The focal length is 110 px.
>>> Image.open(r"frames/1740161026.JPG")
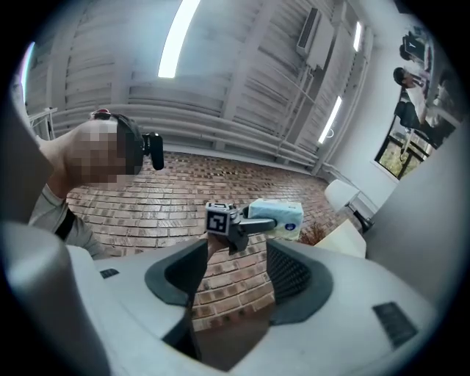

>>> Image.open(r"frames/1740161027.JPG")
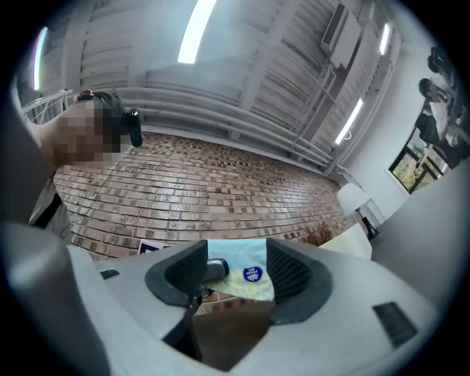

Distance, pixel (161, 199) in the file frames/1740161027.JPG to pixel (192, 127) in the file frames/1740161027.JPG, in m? Roughly 1.36 meters.
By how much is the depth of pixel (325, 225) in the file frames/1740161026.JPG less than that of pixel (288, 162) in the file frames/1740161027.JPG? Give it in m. 0.99 meters.
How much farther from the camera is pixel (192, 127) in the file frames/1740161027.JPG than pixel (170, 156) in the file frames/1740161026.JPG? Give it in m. 0.35 meters.
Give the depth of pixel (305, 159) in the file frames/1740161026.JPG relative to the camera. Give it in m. Roughly 2.49 meters.
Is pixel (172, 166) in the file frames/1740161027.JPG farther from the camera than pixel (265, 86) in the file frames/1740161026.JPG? No.
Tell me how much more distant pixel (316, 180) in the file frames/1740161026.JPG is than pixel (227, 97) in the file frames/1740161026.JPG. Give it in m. Roughly 1.14 meters.
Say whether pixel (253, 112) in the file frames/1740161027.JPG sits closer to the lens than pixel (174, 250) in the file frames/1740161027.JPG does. No.
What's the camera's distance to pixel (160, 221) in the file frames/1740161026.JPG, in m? Roughly 0.52 meters.
